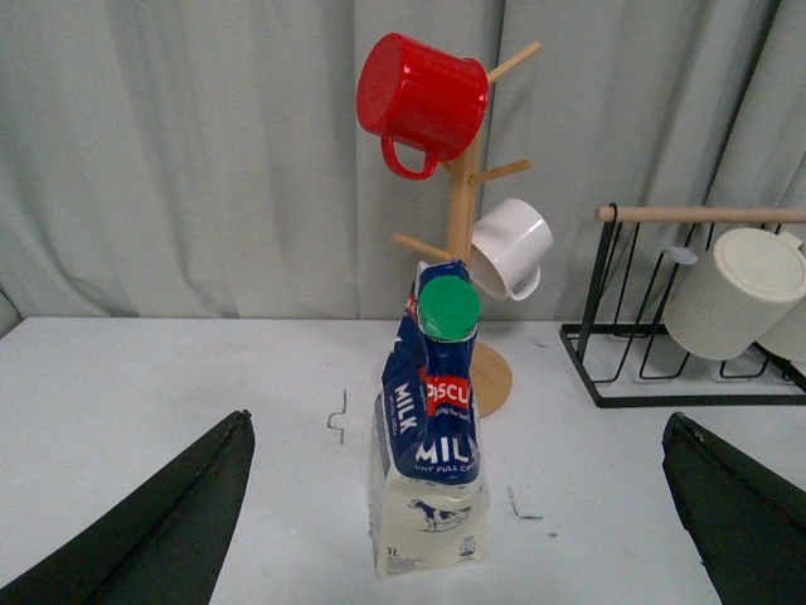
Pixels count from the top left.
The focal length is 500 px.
Estimate the camera's range to the milk at (x=427, y=441). Reply in plain English.
It's roughly 10.1 inches from the lens.
